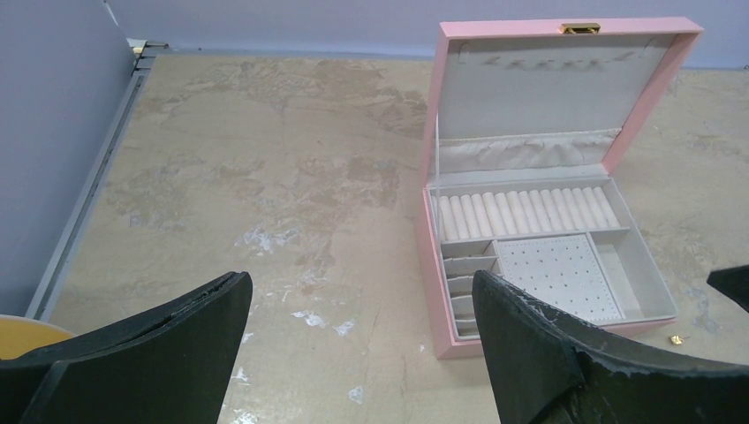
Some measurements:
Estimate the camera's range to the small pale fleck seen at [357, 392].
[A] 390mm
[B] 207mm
[A]
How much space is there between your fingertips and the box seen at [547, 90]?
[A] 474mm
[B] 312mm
[B]
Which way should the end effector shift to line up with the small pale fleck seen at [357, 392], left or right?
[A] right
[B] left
[B]
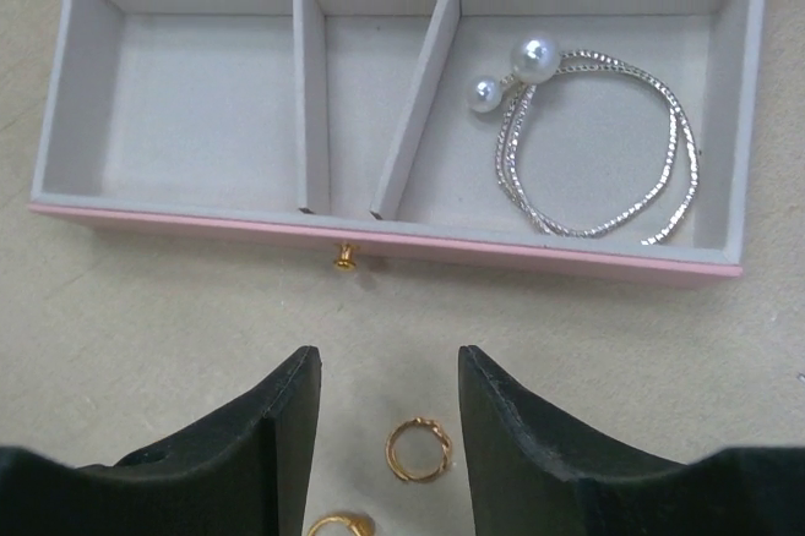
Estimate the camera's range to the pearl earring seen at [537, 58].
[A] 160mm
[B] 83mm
[A]
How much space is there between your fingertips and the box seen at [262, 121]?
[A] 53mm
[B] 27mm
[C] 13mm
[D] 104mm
[D]
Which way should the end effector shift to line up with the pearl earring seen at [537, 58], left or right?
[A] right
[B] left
[A]
